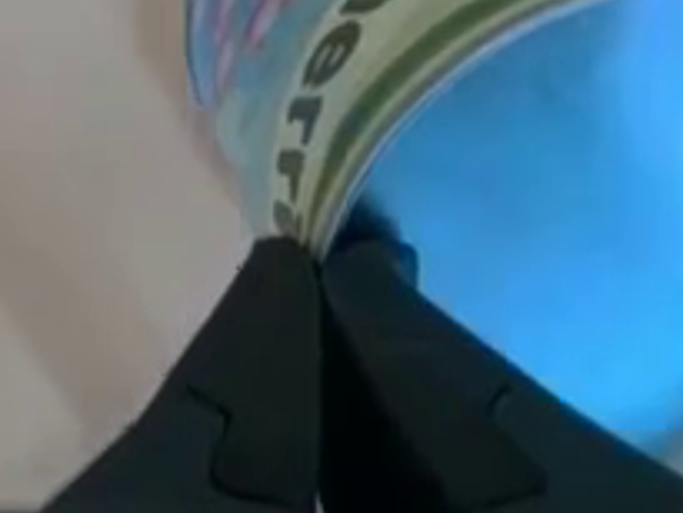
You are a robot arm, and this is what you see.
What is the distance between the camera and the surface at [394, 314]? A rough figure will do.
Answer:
about 89 millimeters
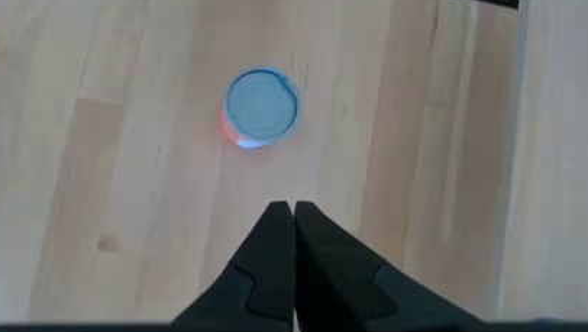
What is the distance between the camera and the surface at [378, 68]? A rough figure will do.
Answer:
about 478 millimeters
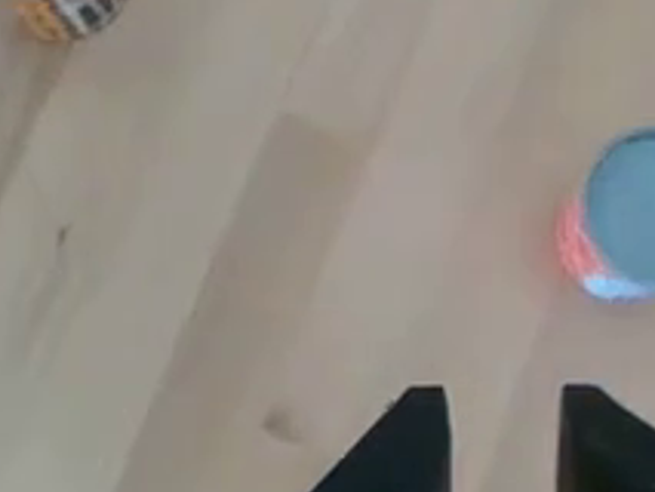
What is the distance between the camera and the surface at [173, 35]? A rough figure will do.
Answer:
about 450 millimeters
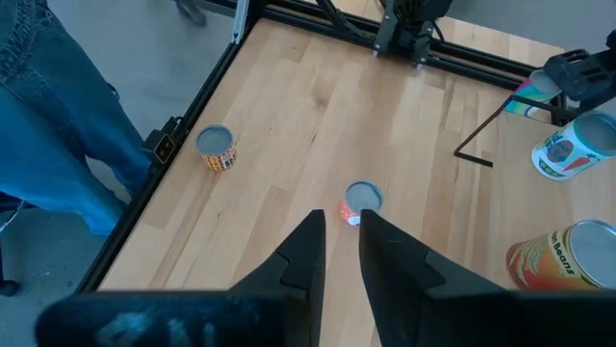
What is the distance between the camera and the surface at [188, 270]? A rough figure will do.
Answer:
about 500 millimeters
